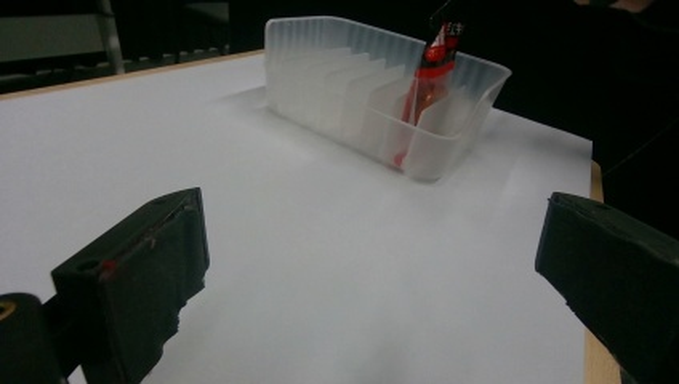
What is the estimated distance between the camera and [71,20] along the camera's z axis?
140.8 cm

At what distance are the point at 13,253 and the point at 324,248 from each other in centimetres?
17.8

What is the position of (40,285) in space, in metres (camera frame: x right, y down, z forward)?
(-0.157, 0.049, 0.181)

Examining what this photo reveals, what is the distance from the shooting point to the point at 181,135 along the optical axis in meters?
0.327

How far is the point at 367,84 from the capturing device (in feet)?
1.108

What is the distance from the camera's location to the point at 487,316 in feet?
0.694

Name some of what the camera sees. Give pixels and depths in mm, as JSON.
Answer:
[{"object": "container", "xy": [353, 88], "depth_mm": 328}]

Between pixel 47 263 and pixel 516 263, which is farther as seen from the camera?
pixel 516 263

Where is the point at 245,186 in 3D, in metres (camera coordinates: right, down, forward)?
(-0.075, -0.005, 0.278)

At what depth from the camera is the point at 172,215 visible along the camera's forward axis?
2.97 inches

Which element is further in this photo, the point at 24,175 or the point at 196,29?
the point at 196,29

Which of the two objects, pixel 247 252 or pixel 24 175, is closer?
pixel 247 252

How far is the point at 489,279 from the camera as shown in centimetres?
23.8

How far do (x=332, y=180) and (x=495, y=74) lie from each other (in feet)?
0.690

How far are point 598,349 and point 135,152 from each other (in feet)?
1.183

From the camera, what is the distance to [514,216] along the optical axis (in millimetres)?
304

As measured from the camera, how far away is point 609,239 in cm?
7.1

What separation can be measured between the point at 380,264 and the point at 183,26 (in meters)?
2.602
